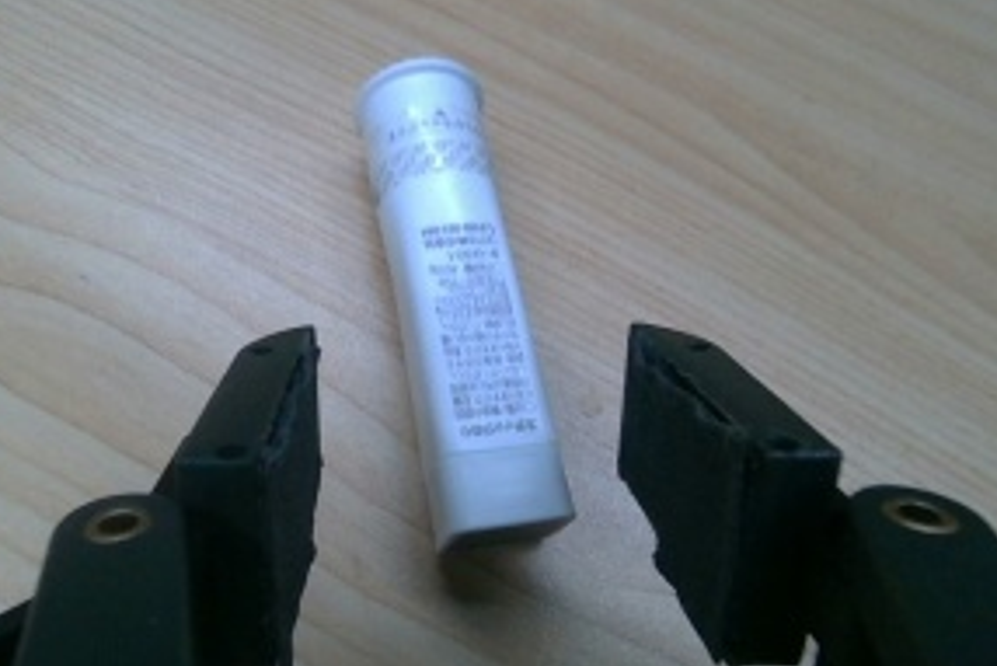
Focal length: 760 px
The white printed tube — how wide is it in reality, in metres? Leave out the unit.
0.021
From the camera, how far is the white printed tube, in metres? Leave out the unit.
0.117
